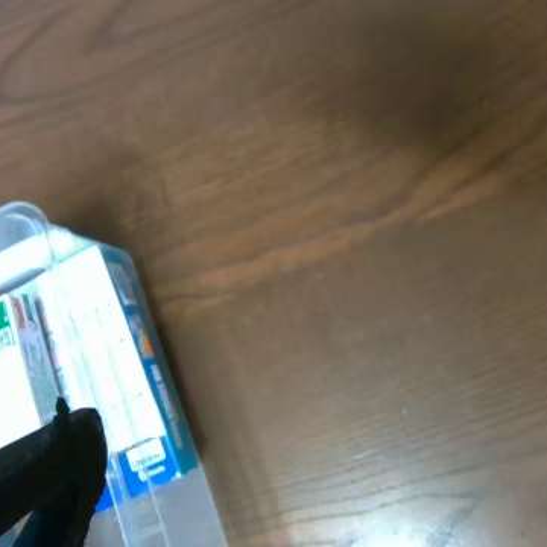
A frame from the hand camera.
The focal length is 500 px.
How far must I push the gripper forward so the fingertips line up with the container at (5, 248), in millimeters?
207 mm
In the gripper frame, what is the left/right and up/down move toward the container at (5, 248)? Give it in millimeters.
212 mm left and 41 mm down
